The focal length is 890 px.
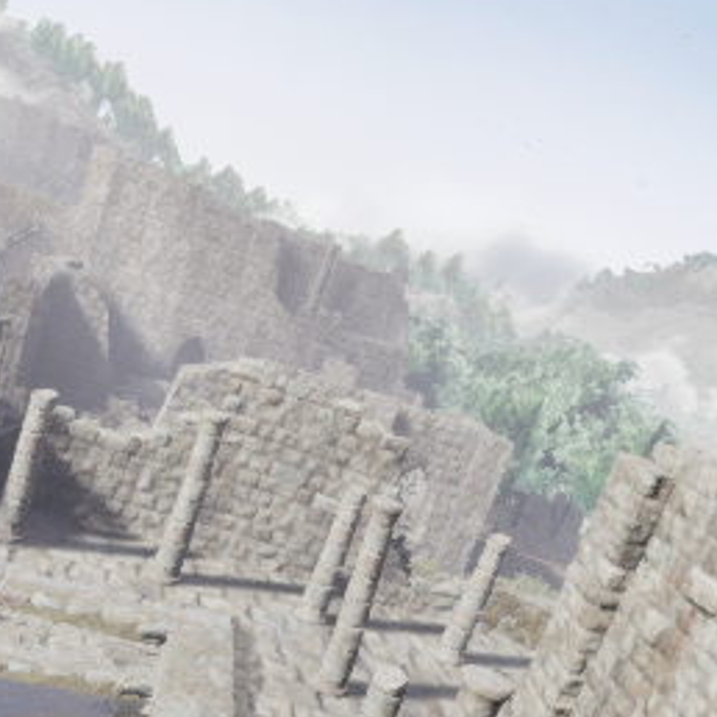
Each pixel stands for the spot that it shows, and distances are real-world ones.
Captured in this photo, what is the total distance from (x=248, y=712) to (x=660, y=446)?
8.15 metres

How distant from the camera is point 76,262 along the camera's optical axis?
48091 mm

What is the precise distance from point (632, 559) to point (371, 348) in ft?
139

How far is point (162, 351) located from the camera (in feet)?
173

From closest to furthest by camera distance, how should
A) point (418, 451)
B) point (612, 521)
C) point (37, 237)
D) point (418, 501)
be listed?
point (612, 521)
point (418, 451)
point (418, 501)
point (37, 237)

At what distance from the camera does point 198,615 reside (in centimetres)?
1719

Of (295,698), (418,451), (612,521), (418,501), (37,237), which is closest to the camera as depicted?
(612,521)

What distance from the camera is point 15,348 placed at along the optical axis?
120 ft

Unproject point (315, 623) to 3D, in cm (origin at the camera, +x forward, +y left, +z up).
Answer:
(1969, 99, -616)

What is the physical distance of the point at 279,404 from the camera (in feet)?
72.0

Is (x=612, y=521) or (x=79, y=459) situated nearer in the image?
(x=612, y=521)

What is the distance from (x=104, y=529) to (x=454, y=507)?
1753cm

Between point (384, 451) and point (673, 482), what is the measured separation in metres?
10.6

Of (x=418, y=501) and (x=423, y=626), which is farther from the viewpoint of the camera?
(x=418, y=501)

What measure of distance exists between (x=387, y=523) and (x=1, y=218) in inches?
1596

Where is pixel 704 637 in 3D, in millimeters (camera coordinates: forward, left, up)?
(10617, -4335, -3511)

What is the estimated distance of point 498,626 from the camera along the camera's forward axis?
23417mm

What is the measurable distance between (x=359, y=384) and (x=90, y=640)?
3935 centimetres

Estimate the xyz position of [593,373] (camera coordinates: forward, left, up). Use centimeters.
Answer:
(5726, -1491, -140)

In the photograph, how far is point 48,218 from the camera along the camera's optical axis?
5079 cm

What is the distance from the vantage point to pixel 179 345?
5293 cm

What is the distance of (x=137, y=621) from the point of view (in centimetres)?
1623
